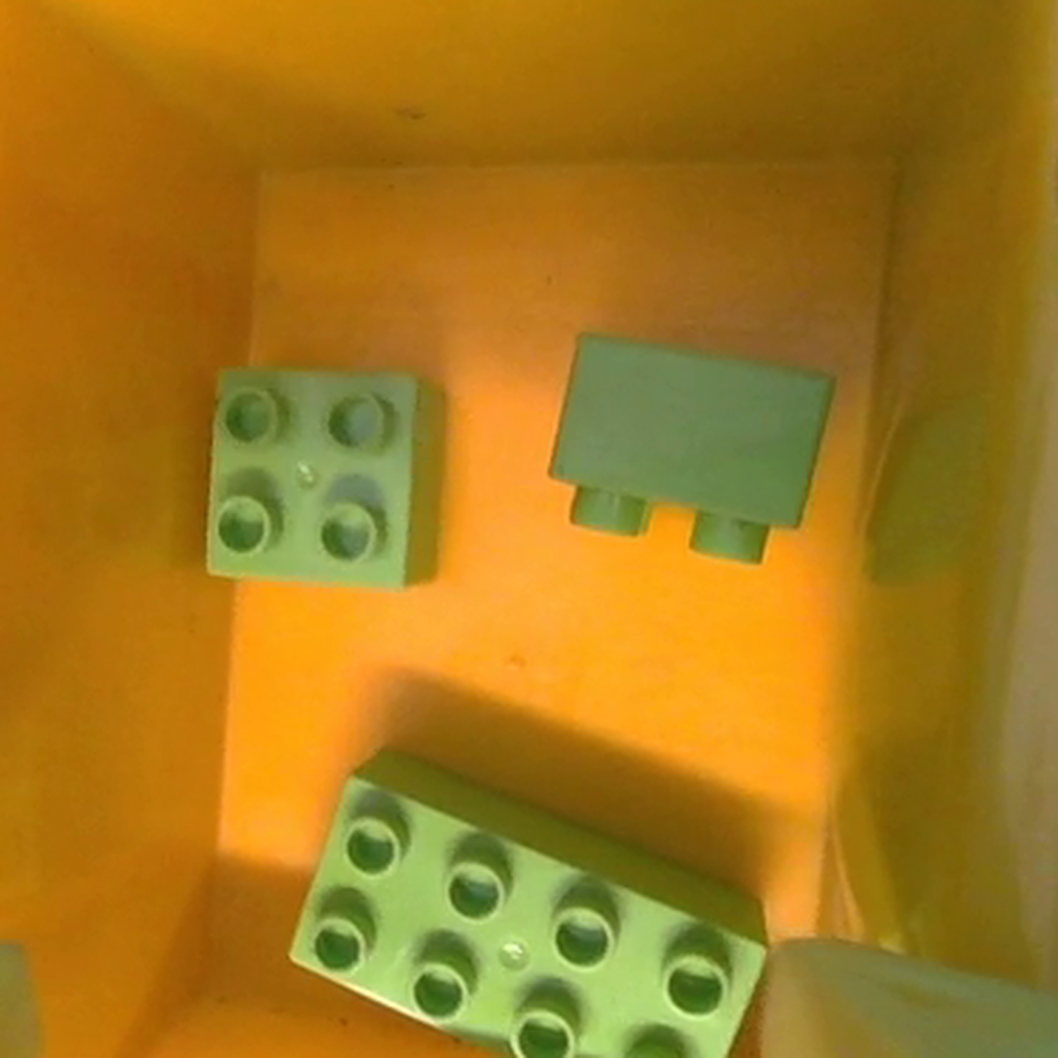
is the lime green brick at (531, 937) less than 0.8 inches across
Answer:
No.
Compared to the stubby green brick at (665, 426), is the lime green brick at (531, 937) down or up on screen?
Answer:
Down.
